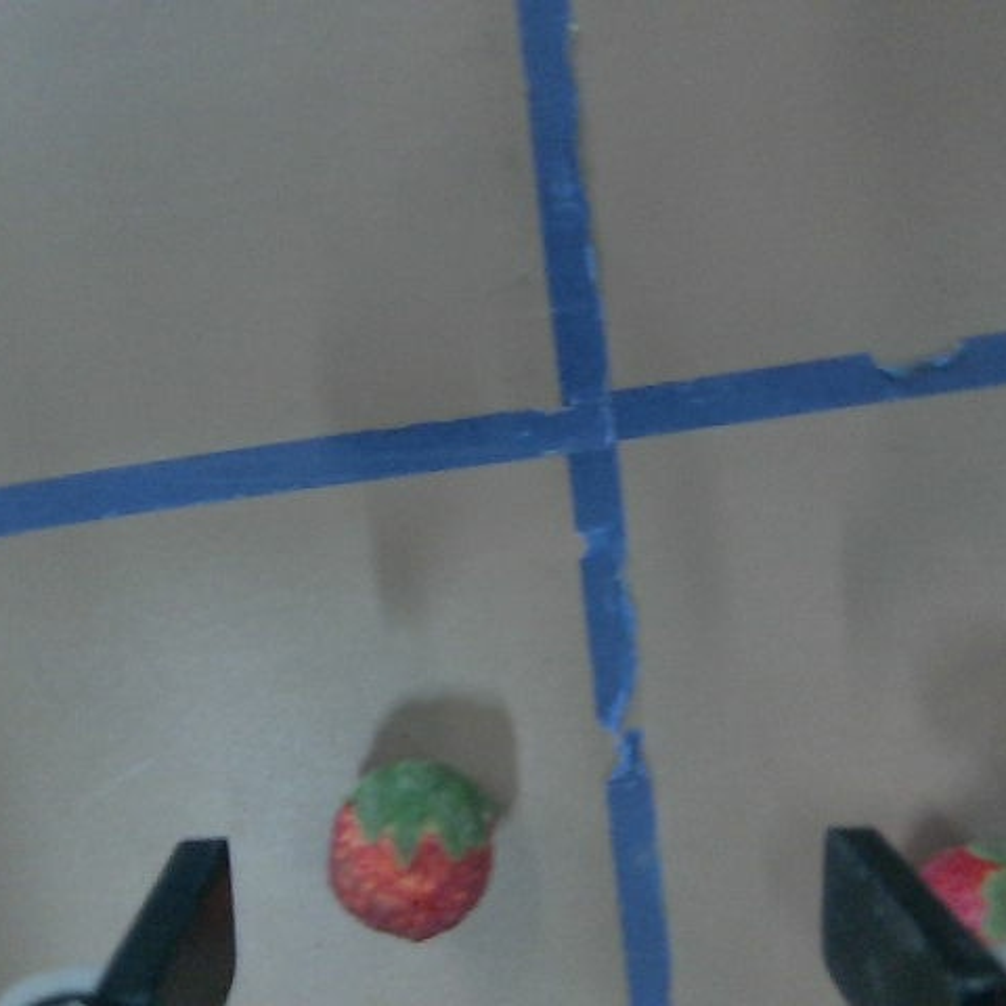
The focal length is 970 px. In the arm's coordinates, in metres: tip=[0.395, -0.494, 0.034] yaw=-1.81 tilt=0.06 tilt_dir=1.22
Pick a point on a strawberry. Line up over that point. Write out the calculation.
Strawberry: at (409, 864)
Where the gripper would land: (519, 769)
Error right in the image ≈ -0.020 m
Error up in the image ≈ -0.007 m
Image right, in the arm's axes = (cos(yaw), sin(yaw)) = (cos(-1.81), sin(-1.81)) = (-0.237, -0.972)
Image up, in the arm's axes = (-sin(yaw), cos(yaw)) = (0.972, -0.237)
Move = error right × image right + error up × image up = -0.020 × (-0.237, -0.972) + (-0.007) × (0.972, -0.237) = (-0.002, 0.021) m
Target = tip + move = (0.395, -0.494) + (-0.002, 0.021) = (0.393, -0.473) m
Length of the move = √((-0.002)² + 0.021²) = 0.021 m
Lined up already (within 0.02 m)? 0.021 ≥ 0.02, so no
